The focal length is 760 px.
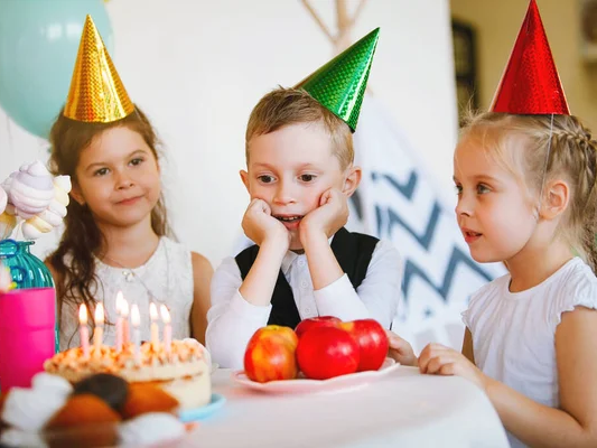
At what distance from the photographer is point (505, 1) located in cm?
650

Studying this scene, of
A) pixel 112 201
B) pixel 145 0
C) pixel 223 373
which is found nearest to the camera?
pixel 223 373

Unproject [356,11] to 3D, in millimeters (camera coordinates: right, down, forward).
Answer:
(214, -781, 2801)

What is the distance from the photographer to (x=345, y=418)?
2.59 ft

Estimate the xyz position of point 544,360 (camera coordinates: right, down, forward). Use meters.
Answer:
(0.40, 0.22, 1.22)

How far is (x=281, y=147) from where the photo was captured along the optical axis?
4.91 ft

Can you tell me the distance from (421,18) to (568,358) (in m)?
2.21

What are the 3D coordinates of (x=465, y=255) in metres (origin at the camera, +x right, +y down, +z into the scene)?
(0.58, 0.11, 2.65)

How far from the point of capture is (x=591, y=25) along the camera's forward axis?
6414mm

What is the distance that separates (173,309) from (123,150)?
0.44 metres

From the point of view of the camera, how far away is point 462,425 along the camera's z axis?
31.3 inches

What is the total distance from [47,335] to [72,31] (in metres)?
1.35

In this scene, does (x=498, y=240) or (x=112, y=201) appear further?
(x=112, y=201)

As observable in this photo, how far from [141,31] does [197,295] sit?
3.25 ft

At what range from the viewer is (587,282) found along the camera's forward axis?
1193mm

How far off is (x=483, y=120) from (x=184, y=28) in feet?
5.05

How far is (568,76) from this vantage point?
644 centimetres

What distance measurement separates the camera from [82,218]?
211 cm

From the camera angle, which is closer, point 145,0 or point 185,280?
point 185,280

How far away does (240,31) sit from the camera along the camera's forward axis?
8.98 feet

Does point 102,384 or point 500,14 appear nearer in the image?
point 102,384

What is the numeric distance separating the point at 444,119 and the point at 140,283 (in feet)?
5.28

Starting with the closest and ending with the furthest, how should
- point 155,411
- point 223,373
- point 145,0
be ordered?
1. point 155,411
2. point 223,373
3. point 145,0
